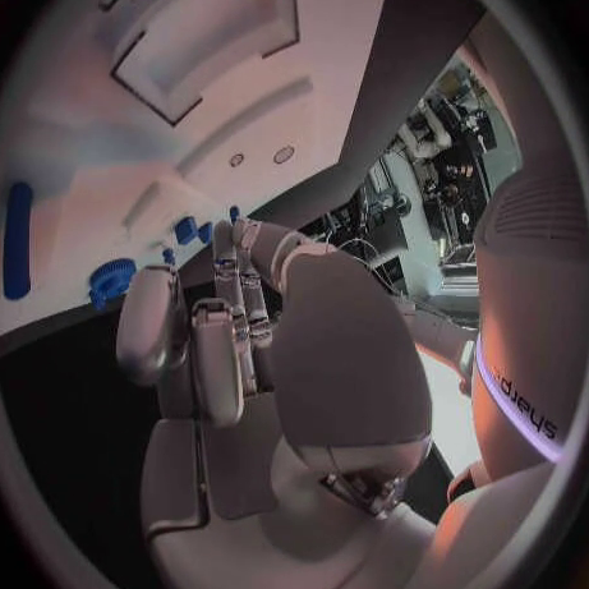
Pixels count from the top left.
Query: From where this photo was taken, how far away is point (x=260, y=168)?
Result: Somewhere near 0.154 m.
Query: Estimate the camera's range to point (x=182, y=225).
Result: Around 0.152 m.
Query: Point (x=152, y=222) is less than 0.08 m from camera, true? True or false?
Result: False
Query: Quick one: point (x=173, y=139) or point (x=226, y=152), which is farther out from the camera?
Result: Probably point (x=226, y=152).
Query: farther from camera: point (x=299, y=161) or point (x=385, y=199)?
Result: Farther: point (x=385, y=199)
